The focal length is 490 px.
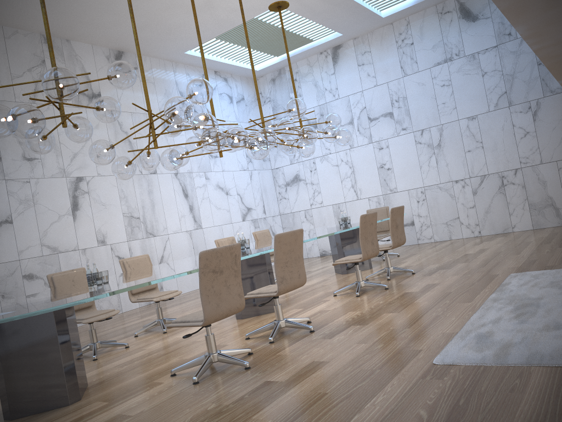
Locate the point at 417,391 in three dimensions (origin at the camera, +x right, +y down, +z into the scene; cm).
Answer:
(79, 104, 281)

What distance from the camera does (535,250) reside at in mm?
7037

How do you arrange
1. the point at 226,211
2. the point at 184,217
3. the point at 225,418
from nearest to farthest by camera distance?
1. the point at 225,418
2. the point at 184,217
3. the point at 226,211

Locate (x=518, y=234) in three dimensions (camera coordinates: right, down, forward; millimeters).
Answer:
(4580, 449, 9369)

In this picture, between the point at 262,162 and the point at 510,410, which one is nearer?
the point at 510,410

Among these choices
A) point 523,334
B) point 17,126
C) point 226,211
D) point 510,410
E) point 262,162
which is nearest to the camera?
point 510,410

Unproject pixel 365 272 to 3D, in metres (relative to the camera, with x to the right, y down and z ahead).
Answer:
(1.41, 1.02, 8.12)

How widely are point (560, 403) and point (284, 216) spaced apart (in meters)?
10.8

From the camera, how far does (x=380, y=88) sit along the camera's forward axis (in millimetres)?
11220

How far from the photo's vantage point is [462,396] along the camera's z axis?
2.63 metres

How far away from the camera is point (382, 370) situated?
3.27 meters

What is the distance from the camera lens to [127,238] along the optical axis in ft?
29.8

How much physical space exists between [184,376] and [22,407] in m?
1.22

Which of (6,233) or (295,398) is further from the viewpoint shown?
(6,233)

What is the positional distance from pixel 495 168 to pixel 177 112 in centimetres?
752

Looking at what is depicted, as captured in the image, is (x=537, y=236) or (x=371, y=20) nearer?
(x=537, y=236)

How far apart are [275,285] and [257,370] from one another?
1357mm

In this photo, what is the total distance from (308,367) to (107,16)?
7050mm

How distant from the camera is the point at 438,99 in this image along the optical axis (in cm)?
1051

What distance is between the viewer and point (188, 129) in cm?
524

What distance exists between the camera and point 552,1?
4.09m

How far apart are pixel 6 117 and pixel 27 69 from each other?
4.77 metres

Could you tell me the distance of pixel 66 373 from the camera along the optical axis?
381 centimetres
